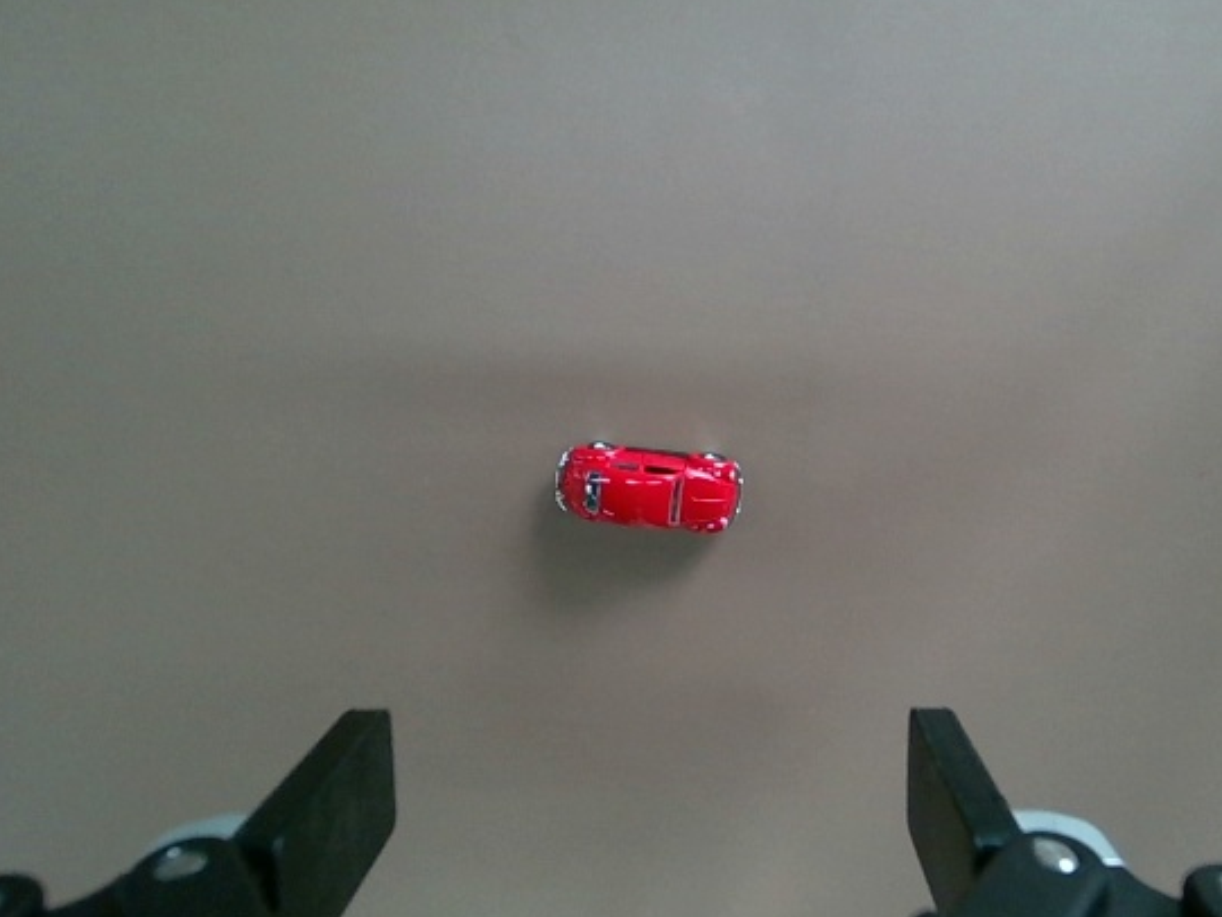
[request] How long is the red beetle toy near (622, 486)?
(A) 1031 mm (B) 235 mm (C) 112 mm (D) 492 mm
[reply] C
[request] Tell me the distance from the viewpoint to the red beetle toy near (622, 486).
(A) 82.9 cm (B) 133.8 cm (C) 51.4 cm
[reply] C
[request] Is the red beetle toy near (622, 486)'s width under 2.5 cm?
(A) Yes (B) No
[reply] B
